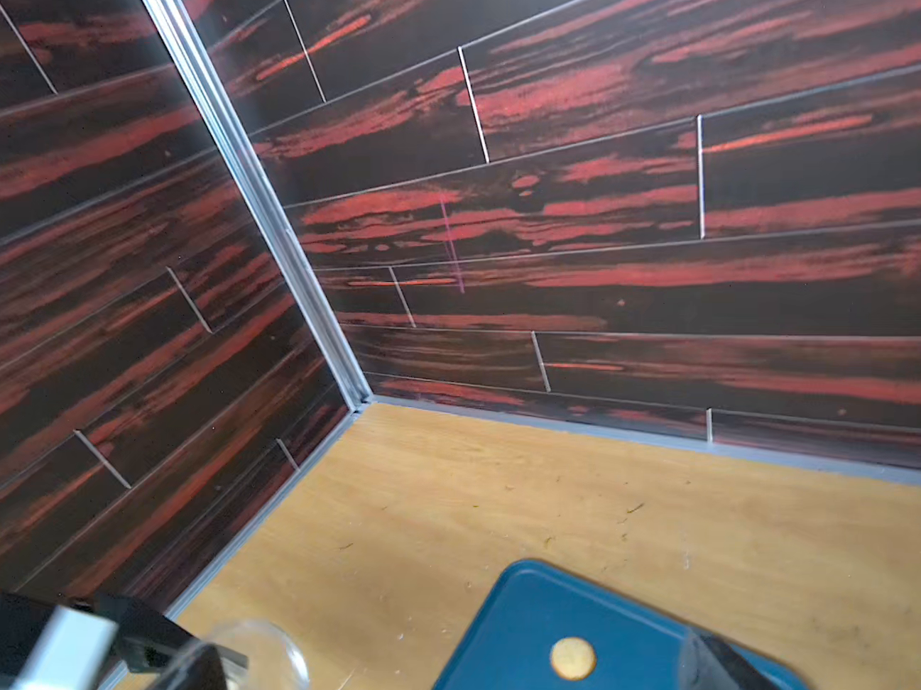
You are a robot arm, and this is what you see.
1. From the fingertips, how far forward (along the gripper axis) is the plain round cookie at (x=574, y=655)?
The approach depth from the fingertips to the plain round cookie at (x=574, y=655) is about 0.257 meters.
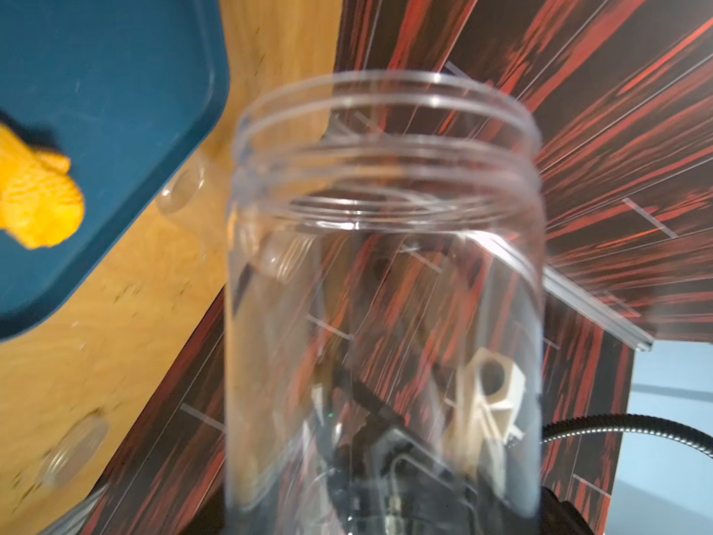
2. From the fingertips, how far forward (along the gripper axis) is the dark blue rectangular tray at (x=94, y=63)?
The approach depth from the fingertips to the dark blue rectangular tray at (x=94, y=63) is about 0.128 meters.
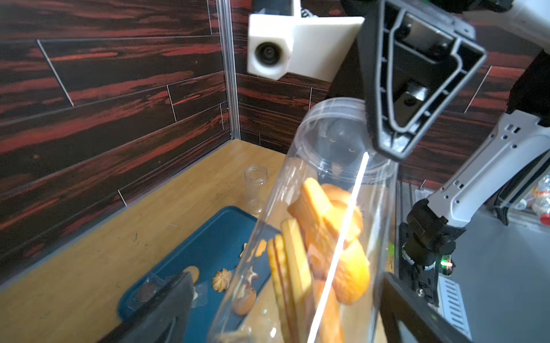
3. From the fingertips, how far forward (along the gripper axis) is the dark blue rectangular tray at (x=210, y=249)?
The approach depth from the fingertips to the dark blue rectangular tray at (x=210, y=249) is about 0.271 meters.
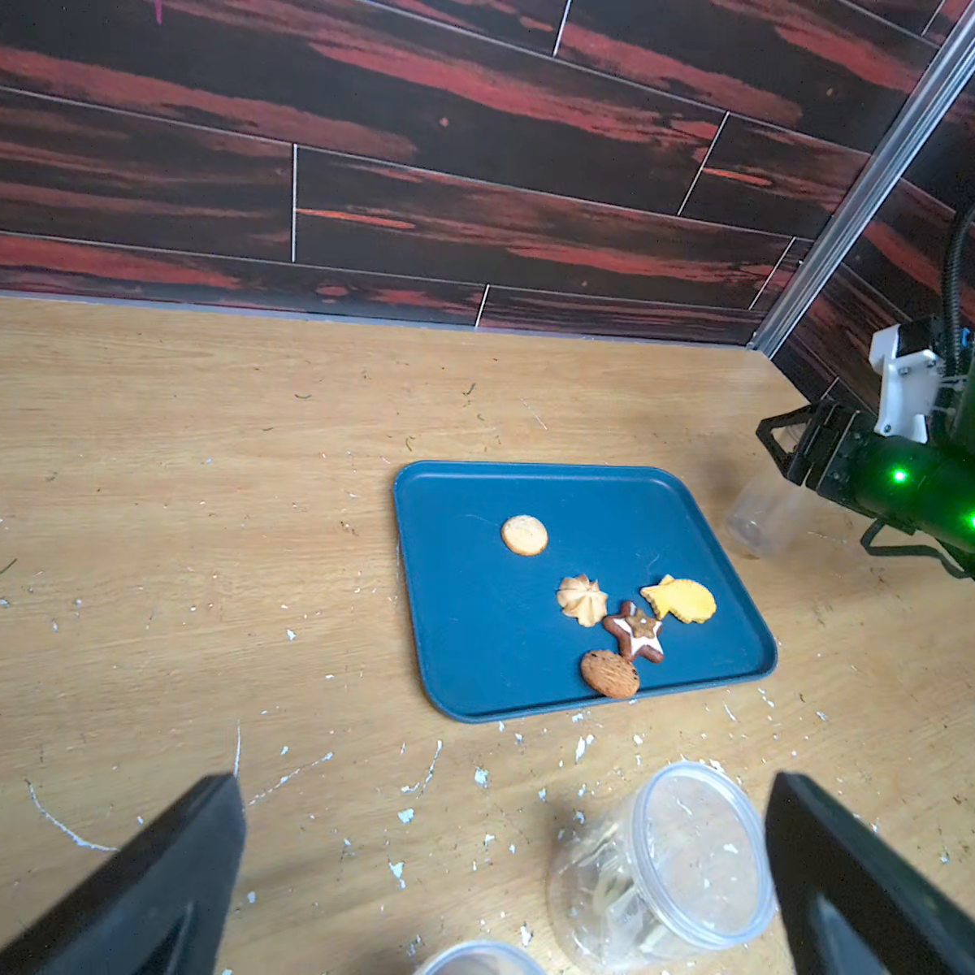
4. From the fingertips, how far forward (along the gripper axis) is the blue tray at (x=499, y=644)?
The approach depth from the fingertips to the blue tray at (x=499, y=644) is about 0.245 meters.
